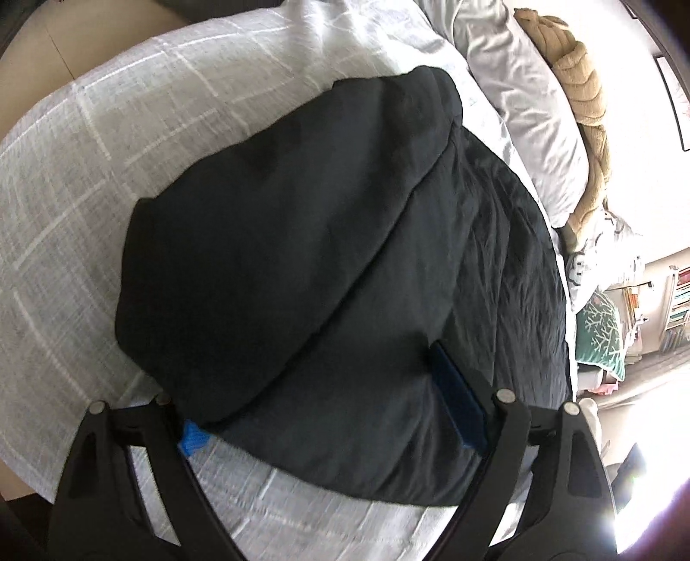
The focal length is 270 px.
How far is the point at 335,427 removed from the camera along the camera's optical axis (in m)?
0.091

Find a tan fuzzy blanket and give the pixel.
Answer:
(578, 82)

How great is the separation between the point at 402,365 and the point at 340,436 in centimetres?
4.1

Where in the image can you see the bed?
(86, 181)

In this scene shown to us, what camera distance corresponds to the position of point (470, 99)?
0.352m

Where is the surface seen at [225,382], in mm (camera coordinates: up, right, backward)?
(-35, -36, -77)

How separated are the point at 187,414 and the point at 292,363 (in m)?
0.042

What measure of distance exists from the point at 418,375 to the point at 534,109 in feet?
2.106

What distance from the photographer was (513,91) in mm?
378

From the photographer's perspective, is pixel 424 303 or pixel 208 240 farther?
pixel 424 303

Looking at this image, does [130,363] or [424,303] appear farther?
[424,303]

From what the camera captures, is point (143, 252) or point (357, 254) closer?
point (143, 252)

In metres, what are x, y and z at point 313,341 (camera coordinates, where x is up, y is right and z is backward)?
(-0.025, -0.008, -0.097)

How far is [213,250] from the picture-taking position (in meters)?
0.087

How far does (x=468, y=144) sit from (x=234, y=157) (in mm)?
243

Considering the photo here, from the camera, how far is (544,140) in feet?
1.336

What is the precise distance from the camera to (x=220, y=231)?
0.089 m

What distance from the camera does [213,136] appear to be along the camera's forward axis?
4.31 inches

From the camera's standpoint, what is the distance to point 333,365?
97 millimetres
